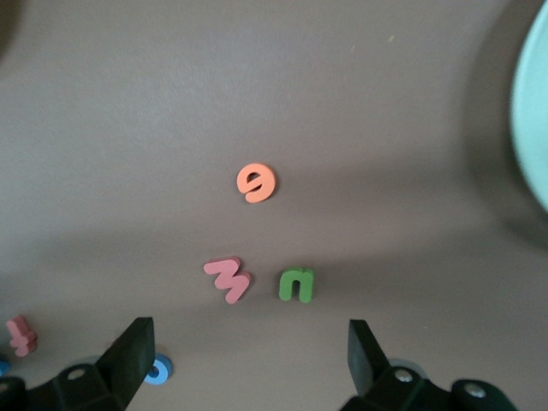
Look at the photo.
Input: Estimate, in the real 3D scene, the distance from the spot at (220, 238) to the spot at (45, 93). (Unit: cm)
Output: 16.4 cm
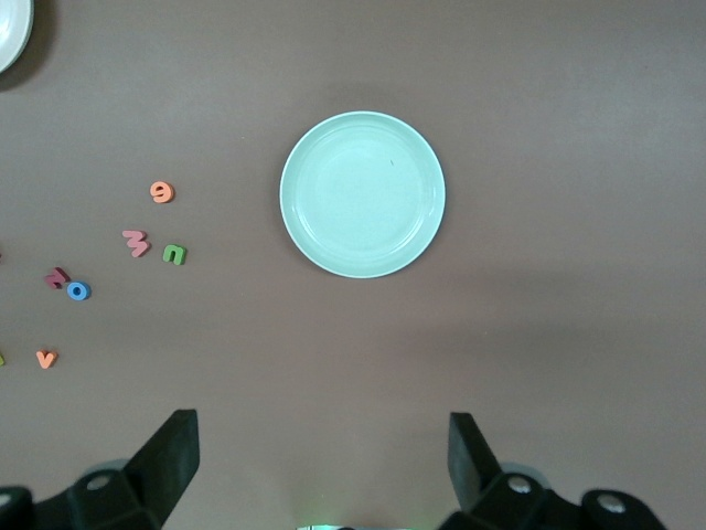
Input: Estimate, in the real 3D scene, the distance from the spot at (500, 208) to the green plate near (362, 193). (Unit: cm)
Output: 17.6 cm
